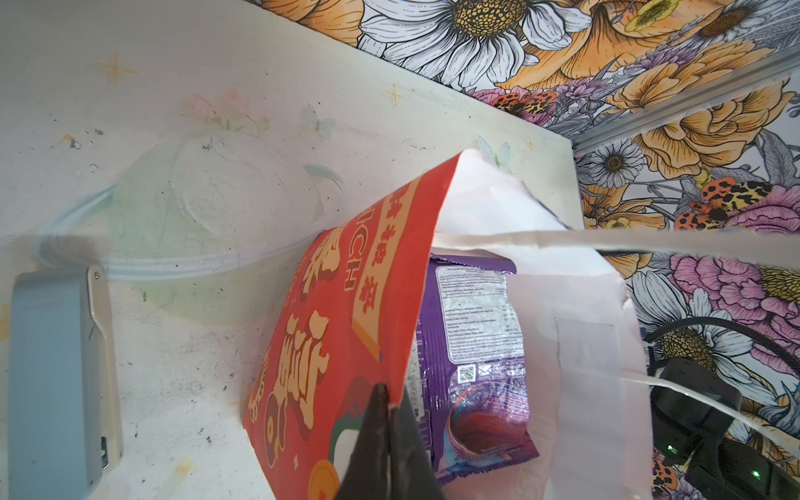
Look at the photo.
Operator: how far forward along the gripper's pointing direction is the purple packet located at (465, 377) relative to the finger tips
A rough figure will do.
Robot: 66 mm
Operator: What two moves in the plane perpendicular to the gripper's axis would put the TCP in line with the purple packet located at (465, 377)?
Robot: 50 mm right / 70 mm down
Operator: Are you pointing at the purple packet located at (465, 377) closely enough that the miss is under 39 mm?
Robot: nope
